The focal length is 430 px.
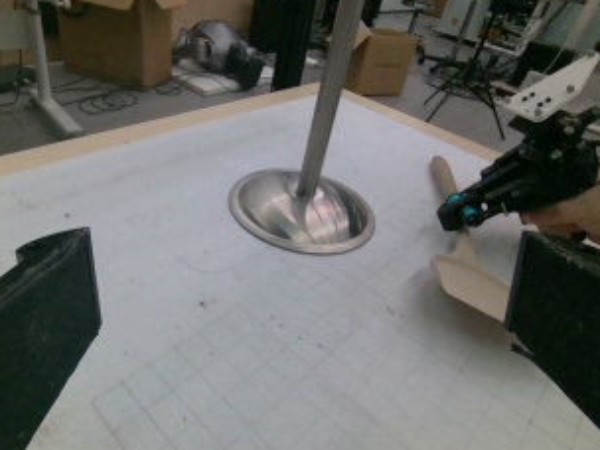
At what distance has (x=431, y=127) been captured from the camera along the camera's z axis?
720 millimetres

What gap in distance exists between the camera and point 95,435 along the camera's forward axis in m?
0.22

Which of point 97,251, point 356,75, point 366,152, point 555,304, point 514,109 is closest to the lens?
point 555,304

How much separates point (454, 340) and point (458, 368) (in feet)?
0.09

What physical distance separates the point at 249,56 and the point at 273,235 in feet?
7.66

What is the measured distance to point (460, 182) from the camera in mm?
571

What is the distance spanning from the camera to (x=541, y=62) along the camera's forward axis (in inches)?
131.66

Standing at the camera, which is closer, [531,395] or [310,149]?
[531,395]

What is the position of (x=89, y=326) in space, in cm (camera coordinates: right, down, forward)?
(-4.1, 2.0, 7.9)

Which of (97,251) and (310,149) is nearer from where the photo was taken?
(97,251)

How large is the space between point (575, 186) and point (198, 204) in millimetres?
340

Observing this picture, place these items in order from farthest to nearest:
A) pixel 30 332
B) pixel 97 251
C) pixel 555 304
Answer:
pixel 97 251, pixel 555 304, pixel 30 332

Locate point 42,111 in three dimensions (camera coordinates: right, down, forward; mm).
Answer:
(-1128, -498, 1767)

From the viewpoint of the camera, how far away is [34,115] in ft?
5.91

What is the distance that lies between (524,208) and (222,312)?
286 mm

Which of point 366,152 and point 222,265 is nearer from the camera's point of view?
point 222,265

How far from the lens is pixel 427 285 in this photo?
1.263 feet

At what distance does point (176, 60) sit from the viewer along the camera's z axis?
261.1 cm

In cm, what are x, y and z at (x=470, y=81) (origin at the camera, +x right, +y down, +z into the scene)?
(125.4, -106.2, 329.2)

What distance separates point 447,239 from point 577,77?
0.579 ft

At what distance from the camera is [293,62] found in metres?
1.65

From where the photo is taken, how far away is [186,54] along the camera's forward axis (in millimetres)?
2621

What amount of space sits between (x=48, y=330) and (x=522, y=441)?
0.30 meters
